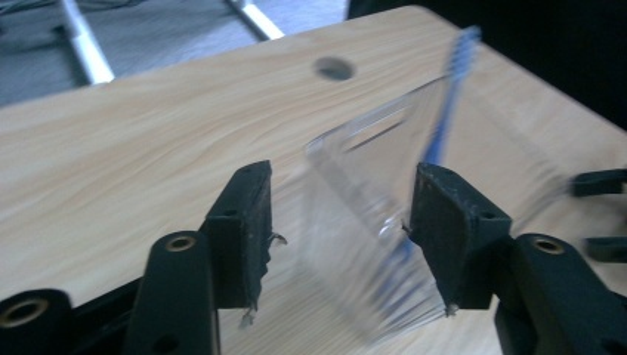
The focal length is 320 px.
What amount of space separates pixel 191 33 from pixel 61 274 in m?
1.458

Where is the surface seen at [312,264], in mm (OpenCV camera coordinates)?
(-1, 62, 229)

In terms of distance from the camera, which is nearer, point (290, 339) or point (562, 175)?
point (290, 339)

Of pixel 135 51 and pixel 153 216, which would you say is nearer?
pixel 153 216

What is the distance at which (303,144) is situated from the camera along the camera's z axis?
30.1 centimetres

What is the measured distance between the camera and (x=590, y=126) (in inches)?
15.22

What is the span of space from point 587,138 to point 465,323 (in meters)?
0.301

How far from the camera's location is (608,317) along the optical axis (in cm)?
5.2

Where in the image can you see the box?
[370,222]

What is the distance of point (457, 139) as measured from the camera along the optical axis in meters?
0.336

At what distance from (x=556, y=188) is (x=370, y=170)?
22.7 centimetres

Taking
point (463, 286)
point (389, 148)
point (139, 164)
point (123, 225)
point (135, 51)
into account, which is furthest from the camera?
point (135, 51)

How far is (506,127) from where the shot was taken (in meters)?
0.361

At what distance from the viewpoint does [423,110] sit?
0.199 m

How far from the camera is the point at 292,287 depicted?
219mm

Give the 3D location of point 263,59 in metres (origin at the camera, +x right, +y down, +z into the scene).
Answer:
(-0.058, -0.138, 0.376)

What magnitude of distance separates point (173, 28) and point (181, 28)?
0.102 ft

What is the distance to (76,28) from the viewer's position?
1303 mm
